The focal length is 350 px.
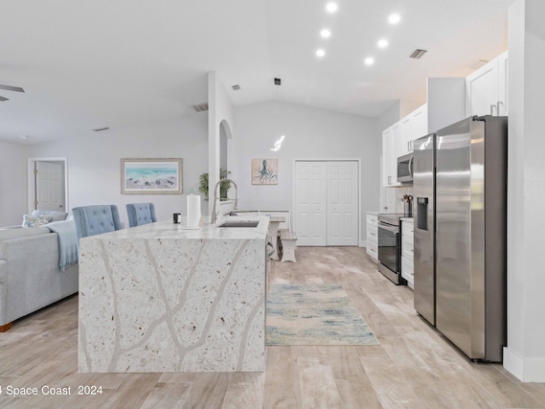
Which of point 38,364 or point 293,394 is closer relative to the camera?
point 293,394

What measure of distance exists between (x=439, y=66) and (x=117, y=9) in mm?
4193

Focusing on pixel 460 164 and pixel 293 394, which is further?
pixel 460 164

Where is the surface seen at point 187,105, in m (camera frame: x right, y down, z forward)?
(-1.75, -2.02, 7.21)

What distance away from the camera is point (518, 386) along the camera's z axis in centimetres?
203

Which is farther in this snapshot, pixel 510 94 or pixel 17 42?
pixel 17 42

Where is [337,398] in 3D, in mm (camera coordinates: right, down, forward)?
(353, 1052, 1900)

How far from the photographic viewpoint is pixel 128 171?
8.07m

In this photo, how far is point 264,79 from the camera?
6.51 m

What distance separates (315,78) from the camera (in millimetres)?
6215

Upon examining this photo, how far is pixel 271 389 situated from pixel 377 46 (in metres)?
4.36

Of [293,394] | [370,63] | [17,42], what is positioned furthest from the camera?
[370,63]

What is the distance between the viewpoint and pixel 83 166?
8112 millimetres

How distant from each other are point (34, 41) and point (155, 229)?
3.05 meters

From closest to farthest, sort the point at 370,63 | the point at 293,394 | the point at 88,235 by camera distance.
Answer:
the point at 293,394 → the point at 88,235 → the point at 370,63

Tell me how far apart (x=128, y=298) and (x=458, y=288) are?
2197mm

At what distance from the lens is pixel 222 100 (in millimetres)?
6269

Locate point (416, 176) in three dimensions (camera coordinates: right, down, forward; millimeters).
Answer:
(1324, -256, 3233)

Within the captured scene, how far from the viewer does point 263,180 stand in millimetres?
7962

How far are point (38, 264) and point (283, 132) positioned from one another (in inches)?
226

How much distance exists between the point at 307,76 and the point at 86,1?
146 inches

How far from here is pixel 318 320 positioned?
124 inches

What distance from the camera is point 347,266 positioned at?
5.64 meters
